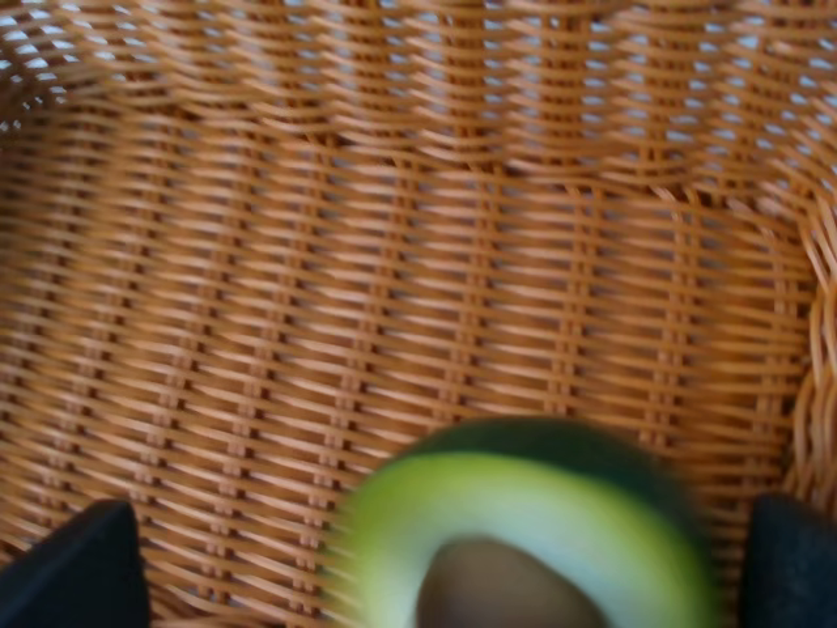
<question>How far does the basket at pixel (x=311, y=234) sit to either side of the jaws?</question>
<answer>To be in line with the basket at pixel (x=311, y=234), the fingertips should slide 3.2 cm to the left.</answer>
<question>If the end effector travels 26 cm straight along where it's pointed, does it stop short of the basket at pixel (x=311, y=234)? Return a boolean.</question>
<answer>False</answer>
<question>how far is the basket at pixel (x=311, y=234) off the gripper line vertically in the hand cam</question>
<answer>Aligning the fingers with the basket at pixel (x=311, y=234), as seen in the wrist camera, takes a vertical move of 0.4 cm up.</answer>
